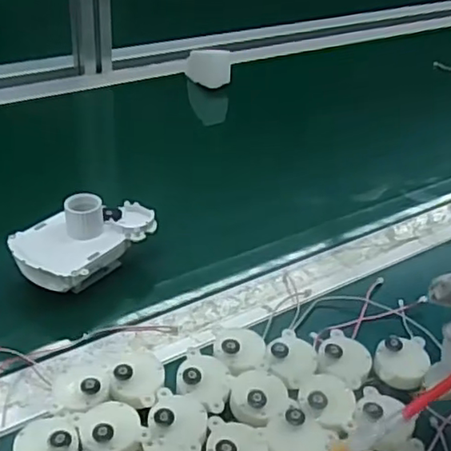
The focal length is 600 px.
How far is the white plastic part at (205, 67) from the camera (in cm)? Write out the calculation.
Endpoints: (184, 69), (231, 69)
Actual size ≈ 6.1 cm
Apparent size = 231 - 184 = 47 px
Distance = focal length * actual size / apparent size = 600 * 6.1 / 47 = 77.9 cm
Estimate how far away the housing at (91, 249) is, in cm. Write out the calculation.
Endpoints: (25, 278), (139, 203)
Actual size ≈ 10.3 cm
Apparent size = sqrt((139 - 25)^2 + (278 - 203)^2) = 136 px
Distance = focal length * actual size / apparent size = 600 * 10.3 / 136 = 45.4 cm
